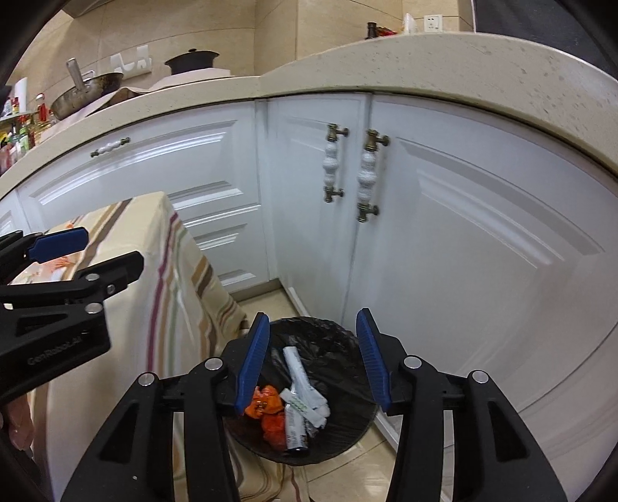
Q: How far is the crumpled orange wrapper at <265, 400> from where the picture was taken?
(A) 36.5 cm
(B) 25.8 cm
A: (A) 36.5 cm
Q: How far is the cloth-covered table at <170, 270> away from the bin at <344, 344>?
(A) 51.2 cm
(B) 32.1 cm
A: (B) 32.1 cm
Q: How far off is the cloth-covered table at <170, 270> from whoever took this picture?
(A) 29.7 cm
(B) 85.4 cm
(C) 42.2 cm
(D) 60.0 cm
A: (A) 29.7 cm
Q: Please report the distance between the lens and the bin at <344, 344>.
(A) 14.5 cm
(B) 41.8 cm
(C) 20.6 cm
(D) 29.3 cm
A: (B) 41.8 cm
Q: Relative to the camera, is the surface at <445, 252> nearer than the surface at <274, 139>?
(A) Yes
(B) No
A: (A) Yes
